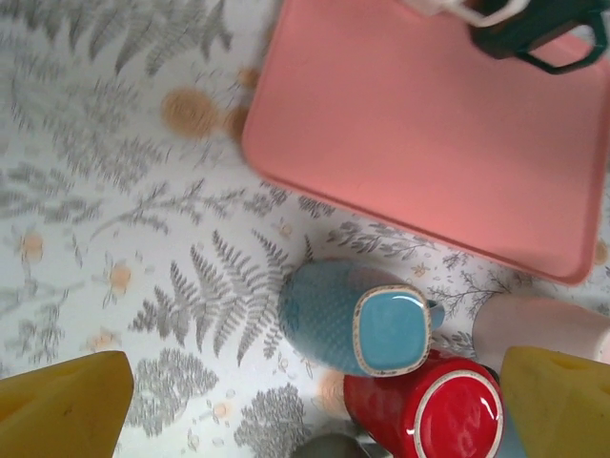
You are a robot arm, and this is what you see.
> For the pink tray at x=429, y=143, the stationary target, which direction must the teal mug at x=329, y=316 be moved horizontally in the image?
right
> Toward the red mug at x=448, y=411: must the teal mug at x=329, y=316 shift left or right in the frame?
right
> To put the red mug at x=448, y=411 at the pink tray at x=429, y=143, which way in the frame must it move? Answer with up or down.
up
> To be placed on the red mug at x=448, y=411, does the teal mug at x=329, y=316 have to go down or up in the frame?
down
